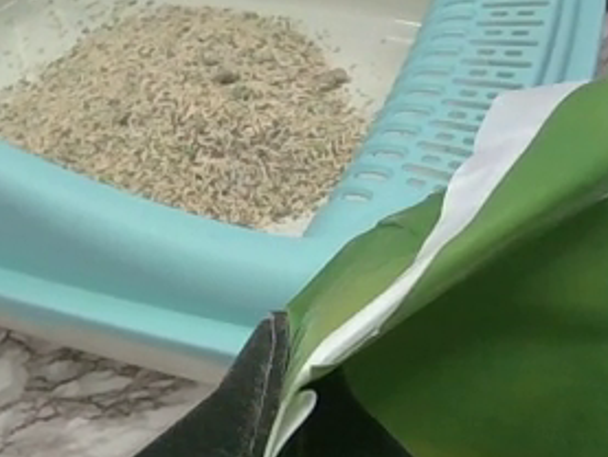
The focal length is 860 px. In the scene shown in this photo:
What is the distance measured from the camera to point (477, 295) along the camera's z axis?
14.7 centimetres

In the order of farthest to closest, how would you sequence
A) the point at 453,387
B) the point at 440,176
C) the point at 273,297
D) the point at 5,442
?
the point at 5,442 → the point at 440,176 → the point at 273,297 → the point at 453,387

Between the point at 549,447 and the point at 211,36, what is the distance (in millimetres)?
465

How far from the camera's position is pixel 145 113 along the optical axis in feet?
1.695

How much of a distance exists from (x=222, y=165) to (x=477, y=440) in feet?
1.161

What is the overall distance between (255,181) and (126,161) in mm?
83

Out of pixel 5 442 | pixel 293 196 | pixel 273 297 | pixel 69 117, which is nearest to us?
pixel 273 297

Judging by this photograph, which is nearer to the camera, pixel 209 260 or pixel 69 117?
pixel 209 260

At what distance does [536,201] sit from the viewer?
0.363ft

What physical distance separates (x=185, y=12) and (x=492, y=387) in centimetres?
50.8

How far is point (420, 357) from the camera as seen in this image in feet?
0.486

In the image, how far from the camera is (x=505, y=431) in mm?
157

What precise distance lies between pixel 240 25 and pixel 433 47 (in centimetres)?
21.7

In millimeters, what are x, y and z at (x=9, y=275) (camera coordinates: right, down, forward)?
(-123, 20, 362)

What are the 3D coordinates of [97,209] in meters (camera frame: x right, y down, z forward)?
(-0.079, -0.007, 0.332)

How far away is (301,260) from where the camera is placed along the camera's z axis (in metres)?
0.315

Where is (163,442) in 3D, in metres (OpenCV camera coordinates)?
(-0.015, 0.023, 0.094)

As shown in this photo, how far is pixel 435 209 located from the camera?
0.389 ft

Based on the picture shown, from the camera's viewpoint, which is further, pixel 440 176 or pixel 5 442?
pixel 5 442

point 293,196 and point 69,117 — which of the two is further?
point 69,117

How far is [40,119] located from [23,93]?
39 millimetres

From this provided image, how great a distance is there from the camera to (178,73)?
53.1 centimetres

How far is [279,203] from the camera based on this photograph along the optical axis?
48.2cm
